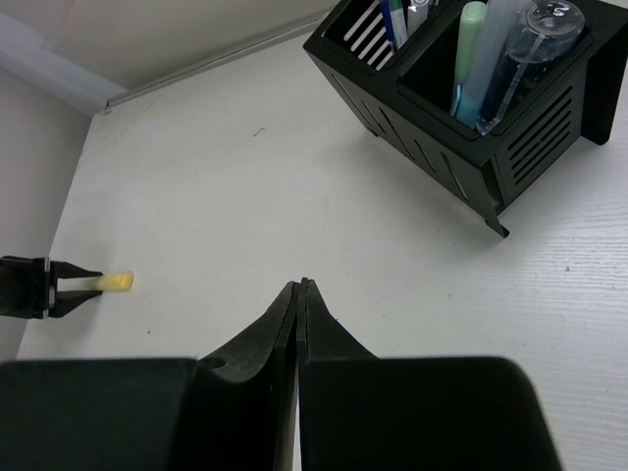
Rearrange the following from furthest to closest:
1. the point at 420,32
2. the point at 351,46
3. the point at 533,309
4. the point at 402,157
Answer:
the point at 402,157
the point at 351,46
the point at 533,309
the point at 420,32

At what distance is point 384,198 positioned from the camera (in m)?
0.381

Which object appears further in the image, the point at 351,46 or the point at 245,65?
the point at 245,65

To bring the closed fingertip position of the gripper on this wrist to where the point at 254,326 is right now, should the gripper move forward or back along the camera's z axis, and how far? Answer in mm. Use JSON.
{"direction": "back", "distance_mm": 52}

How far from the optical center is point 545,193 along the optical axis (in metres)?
0.306

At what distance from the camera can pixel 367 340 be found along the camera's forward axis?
1.135 feet

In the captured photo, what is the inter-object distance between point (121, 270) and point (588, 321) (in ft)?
1.873

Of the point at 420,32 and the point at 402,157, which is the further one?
the point at 402,157

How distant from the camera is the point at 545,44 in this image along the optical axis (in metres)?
0.203

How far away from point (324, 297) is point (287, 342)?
29.8cm

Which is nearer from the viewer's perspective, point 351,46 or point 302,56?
point 351,46

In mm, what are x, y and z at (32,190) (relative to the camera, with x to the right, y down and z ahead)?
(-556, -93, 753)

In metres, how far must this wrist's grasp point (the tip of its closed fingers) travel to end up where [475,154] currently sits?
0.128

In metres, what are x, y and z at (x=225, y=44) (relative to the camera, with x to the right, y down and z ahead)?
(-0.148, -0.315, 0.627)

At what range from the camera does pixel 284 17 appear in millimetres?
557

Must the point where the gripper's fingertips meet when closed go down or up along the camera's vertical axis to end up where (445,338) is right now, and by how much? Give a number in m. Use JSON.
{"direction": "down", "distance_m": 0.061}

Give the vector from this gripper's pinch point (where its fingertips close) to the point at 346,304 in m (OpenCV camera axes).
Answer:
(0.034, 0.044, 0.218)

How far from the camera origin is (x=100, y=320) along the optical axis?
1.857ft

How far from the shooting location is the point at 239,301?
1.434ft

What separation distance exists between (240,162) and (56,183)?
521mm

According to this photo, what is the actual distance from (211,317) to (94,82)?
25.22 inches

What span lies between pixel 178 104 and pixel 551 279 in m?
0.591

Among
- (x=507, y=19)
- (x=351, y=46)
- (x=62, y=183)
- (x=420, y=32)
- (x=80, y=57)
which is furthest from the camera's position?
(x=62, y=183)

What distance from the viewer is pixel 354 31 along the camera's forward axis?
31.7 cm

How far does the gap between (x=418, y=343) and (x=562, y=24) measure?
0.781 ft

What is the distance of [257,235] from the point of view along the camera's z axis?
0.454m

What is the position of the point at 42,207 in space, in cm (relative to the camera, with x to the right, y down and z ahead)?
(-54.6, -6.2, 76.7)
